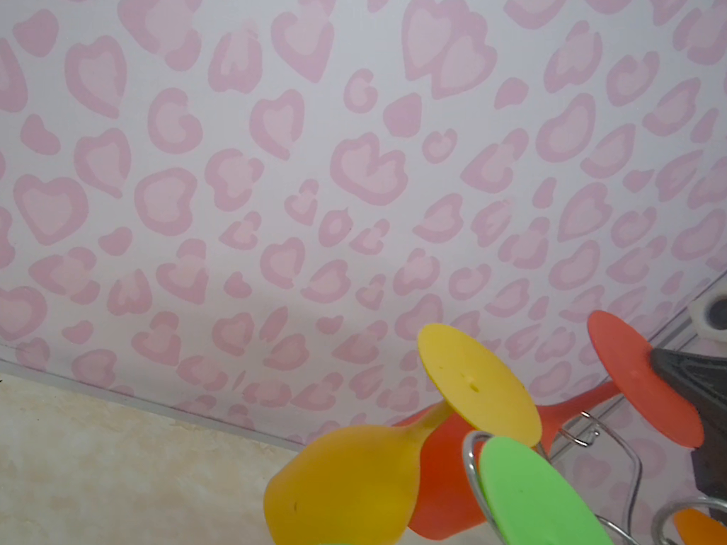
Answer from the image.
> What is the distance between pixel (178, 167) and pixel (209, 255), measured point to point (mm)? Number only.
105
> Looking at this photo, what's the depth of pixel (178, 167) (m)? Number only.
0.473
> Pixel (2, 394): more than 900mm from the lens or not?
Nope
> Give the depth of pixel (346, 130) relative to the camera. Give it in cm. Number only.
54.1
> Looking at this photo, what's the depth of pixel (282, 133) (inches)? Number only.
20.0
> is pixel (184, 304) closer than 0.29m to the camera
Nope
